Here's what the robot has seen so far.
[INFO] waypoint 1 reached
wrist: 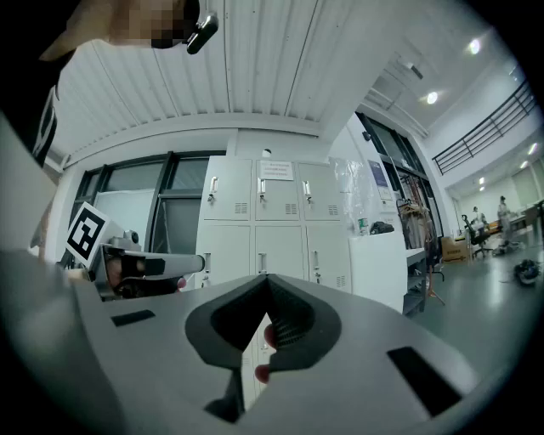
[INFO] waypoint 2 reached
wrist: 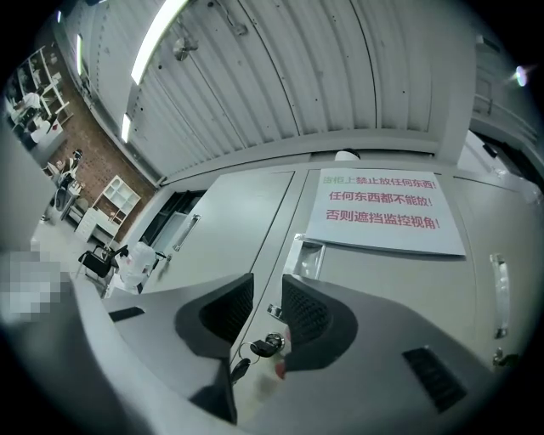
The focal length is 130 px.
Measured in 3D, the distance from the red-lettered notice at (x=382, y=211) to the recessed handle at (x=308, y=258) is 11.4 cm.
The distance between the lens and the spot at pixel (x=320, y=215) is 17.3 cm.
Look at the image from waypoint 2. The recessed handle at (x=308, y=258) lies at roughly 14.5 cm from the camera.
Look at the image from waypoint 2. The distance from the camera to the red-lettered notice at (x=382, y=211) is 13.6 cm.
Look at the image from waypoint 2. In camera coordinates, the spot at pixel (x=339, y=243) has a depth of 13.9 cm.
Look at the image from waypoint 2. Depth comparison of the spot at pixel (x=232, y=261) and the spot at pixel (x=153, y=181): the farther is the spot at pixel (x=153, y=181).
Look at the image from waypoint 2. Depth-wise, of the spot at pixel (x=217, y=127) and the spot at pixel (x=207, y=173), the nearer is the spot at pixel (x=217, y=127).
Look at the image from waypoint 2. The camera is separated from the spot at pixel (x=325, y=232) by 15.4 cm.
